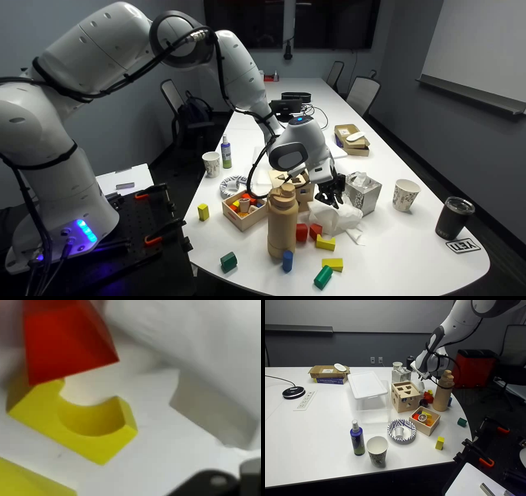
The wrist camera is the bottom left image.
[INFO] distance camera to pixel (x=138, y=406): 27 cm
[INFO] range to pixel (x=82, y=347): 20 cm
[INFO] depth to pixel (x=39, y=353): 20 cm
[INFO] depth of pixel (x=117, y=442): 24 cm
[INFO] closest to lens, pixel (x=11, y=490) or pixel (x=242, y=476): pixel (x=242, y=476)
[INFO] pixel (x=39, y=353) / pixel (x=117, y=442) distance: 7 cm
